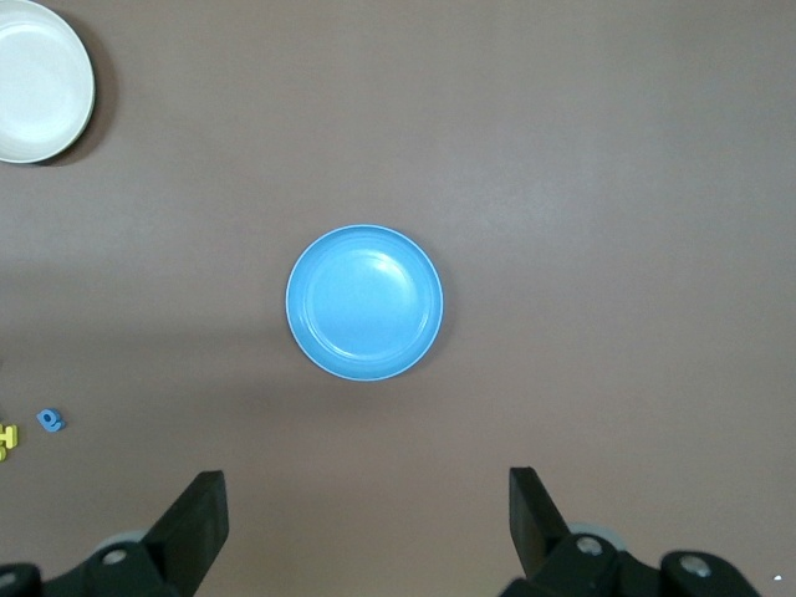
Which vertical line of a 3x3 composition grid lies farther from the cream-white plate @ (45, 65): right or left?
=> right
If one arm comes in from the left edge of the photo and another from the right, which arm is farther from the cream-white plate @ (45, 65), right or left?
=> right
